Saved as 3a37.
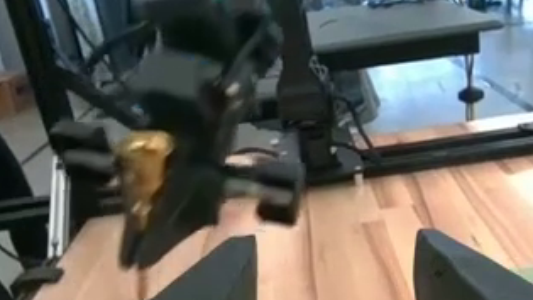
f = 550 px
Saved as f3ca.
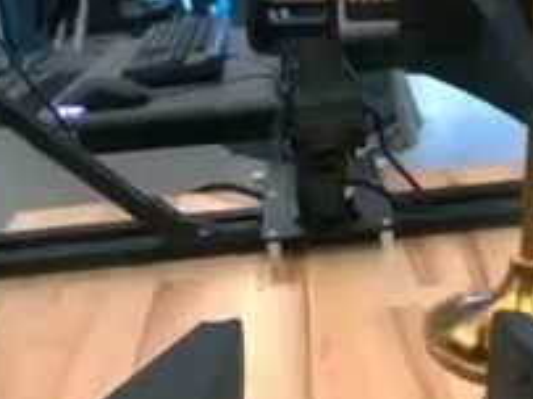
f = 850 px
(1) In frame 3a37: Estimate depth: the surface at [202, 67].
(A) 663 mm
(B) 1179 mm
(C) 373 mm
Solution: (C)
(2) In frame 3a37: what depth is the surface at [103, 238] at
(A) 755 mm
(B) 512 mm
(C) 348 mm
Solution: (A)
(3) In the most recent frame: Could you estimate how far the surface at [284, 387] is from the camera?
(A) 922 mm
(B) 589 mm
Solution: (B)
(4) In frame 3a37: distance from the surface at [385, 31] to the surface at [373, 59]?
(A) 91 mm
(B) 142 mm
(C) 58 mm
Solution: (A)
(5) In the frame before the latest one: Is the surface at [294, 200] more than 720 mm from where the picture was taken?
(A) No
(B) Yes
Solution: (A)
